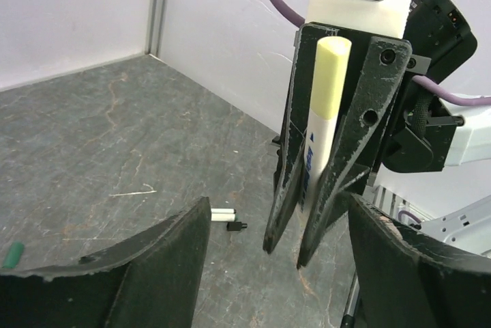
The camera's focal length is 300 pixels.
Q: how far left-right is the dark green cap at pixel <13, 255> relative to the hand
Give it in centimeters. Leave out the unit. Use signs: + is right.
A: -31.9
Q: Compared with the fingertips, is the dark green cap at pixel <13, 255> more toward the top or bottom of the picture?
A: bottom
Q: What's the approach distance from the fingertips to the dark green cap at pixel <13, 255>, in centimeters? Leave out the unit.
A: 6.1
